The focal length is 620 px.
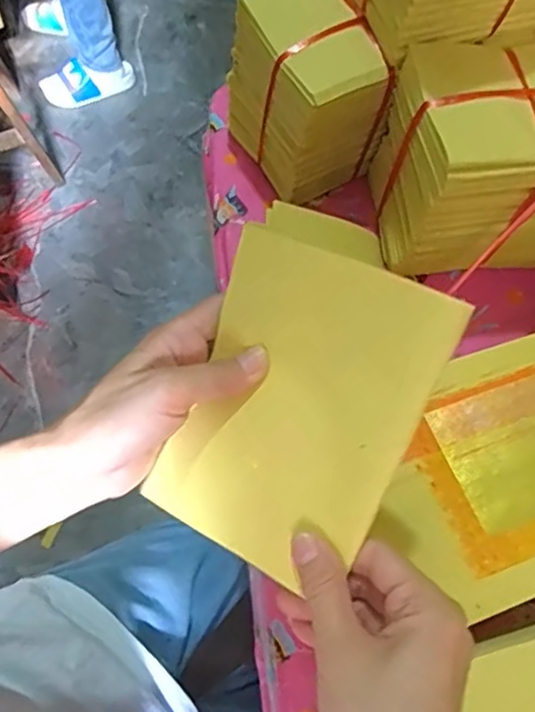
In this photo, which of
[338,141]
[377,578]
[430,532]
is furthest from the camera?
[338,141]

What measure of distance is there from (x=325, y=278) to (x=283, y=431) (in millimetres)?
80

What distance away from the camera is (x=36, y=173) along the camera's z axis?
150.8cm

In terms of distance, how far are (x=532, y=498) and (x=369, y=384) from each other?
0.626ft

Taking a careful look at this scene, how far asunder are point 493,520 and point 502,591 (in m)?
0.04

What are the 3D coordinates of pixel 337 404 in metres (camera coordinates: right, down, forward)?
(0.035, 0.024, 0.303)

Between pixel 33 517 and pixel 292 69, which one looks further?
pixel 292 69

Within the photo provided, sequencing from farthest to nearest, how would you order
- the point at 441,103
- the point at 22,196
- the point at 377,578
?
1. the point at 22,196
2. the point at 441,103
3. the point at 377,578

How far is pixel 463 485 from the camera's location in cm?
41.5

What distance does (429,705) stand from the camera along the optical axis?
0.25m

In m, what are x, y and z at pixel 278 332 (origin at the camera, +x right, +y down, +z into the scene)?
(0.006, -0.012, 0.318)

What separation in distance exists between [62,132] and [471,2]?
54.12 inches

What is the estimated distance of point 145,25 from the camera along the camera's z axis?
1749mm

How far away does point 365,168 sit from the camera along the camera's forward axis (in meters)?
0.61

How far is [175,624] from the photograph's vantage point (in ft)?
2.02

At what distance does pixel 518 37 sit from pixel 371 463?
408 mm

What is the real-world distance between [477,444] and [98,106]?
4.933ft

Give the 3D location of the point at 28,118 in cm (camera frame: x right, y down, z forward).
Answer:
(-61.3, -60.7, 160.3)

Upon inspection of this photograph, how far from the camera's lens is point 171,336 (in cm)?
31.9

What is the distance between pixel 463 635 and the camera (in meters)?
0.26

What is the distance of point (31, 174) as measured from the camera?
151.3 centimetres

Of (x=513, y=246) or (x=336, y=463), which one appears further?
(x=513, y=246)

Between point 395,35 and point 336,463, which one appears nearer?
point 336,463
